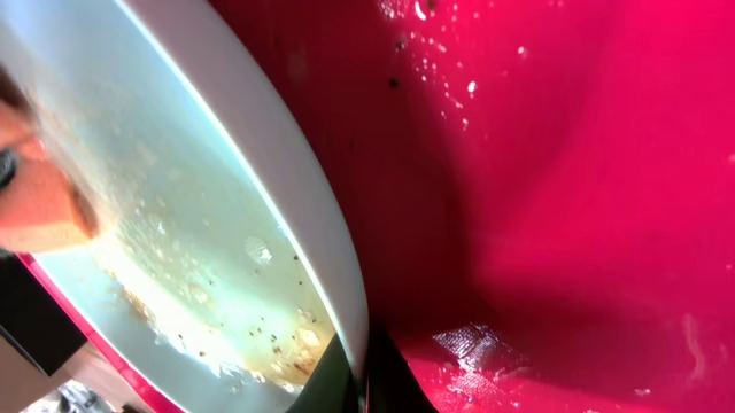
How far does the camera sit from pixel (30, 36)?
Around 10.1 centimeters.
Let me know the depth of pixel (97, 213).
Around 14.3 centimeters.
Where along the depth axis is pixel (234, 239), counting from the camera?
Around 10.3 centimeters.
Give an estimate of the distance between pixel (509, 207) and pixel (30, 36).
Around 13.0 centimeters.
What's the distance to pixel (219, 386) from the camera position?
Around 16.3 centimeters.
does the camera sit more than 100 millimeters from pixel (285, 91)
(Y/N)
N.
